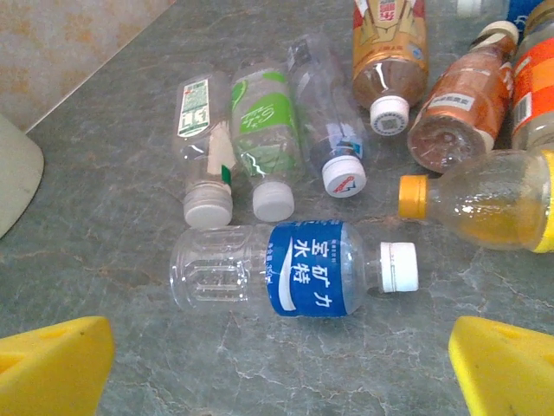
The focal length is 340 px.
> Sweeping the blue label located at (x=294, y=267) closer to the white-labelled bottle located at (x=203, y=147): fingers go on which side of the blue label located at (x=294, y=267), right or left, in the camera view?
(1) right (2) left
1
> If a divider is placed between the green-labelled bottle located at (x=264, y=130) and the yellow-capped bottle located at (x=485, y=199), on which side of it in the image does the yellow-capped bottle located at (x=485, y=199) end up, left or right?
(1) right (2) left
1
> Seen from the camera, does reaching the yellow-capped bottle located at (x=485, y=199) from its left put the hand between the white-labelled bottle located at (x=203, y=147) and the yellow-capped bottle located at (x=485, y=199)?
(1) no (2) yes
2
